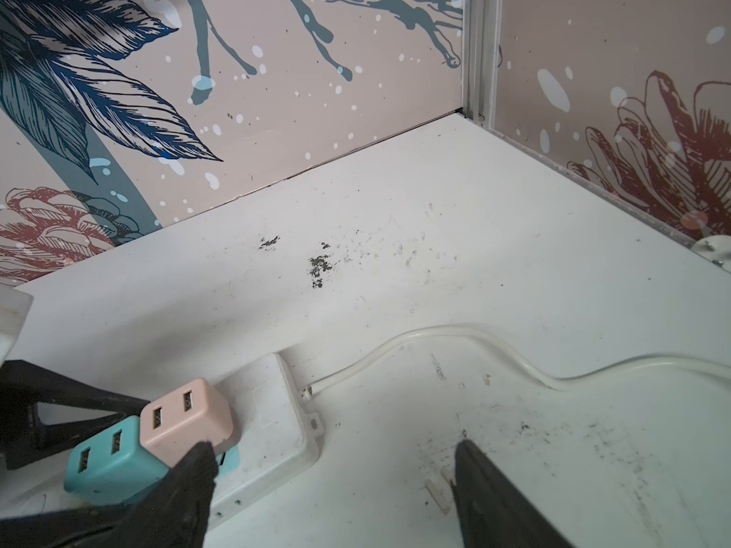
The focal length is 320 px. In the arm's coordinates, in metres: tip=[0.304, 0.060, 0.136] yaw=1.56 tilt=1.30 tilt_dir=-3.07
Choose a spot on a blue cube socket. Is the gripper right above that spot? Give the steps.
Blue cube socket: pixel (112, 468)
Going straight down, the gripper lands at: (393, 538)
Gap right in the image ≈ -0.136 m
Gap up in the image ≈ 0.024 m
Image right, in the arm's axes = (cos(yaw), sin(yaw)) = (cos(1.56), sin(1.56)) = (0.011, 1.000)
Image up, in the arm's axes = (-sin(yaw), cos(yaw)) = (-1.000, 0.011)
Move = gap right * image right + gap up * image up = -0.136 * (0.011, 1.000) + 0.024 * (-1.000, 0.011) = (-0.025, -0.136) m
Goal = tip + move = (0.304, 0.060) + (-0.025, -0.136) = (0.279, -0.076) m
Length of the move = sqrt((-0.025)^2 + (-0.136)^2) = 0.138 m
Lined up (within 0.02 m)? 0.138 >= 0.02, so no
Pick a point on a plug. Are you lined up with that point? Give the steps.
Plug: pixel (184, 419)
Going straight down, the gripper lands at: (393, 538)
Gap right in the image ≈ -0.098 m
Gap up in the image ≈ 0.043 m
Image right, in the arm's axes = (cos(yaw), sin(yaw)) = (cos(1.56), sin(1.56)) = (0.011, 1.000)
Image up, in the arm's axes = (-sin(yaw), cos(yaw)) = (-1.000, 0.011)
Move = gap right * image right + gap up * image up = -0.098 * (0.011, 1.000) + 0.043 * (-1.000, 0.011) = (-0.044, -0.098) m
Goal = tip + move = (0.304, 0.060) + (-0.044, -0.098) = (0.260, -0.038) m
Length of the move = sqrt((-0.044)^2 + (-0.098)^2) = 0.107 m
Lined up (within 0.02 m)? 0.107 >= 0.02, so no
